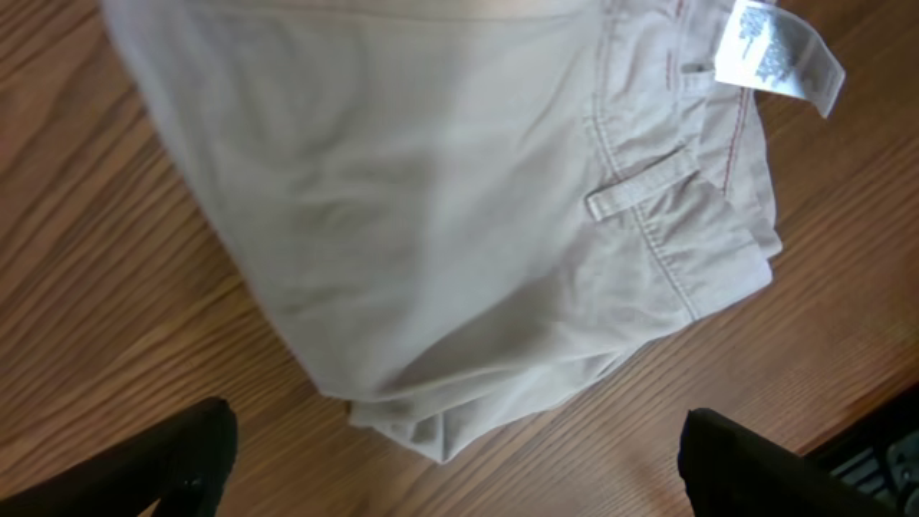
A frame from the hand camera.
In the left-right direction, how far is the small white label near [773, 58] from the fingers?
It's 15.1 centimetres to the right.
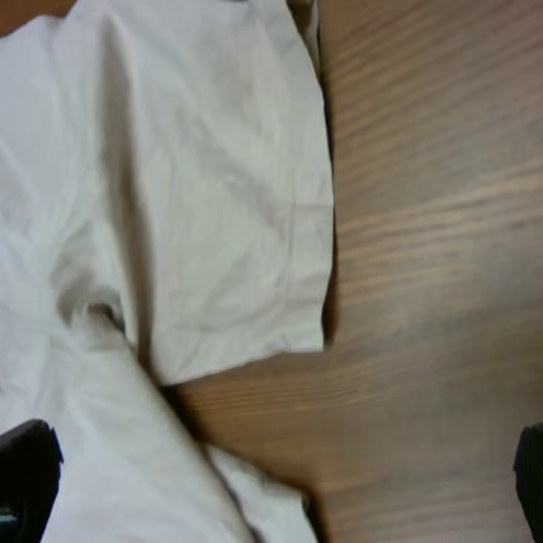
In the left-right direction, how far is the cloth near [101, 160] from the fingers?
It's 15.1 centimetres to the left.
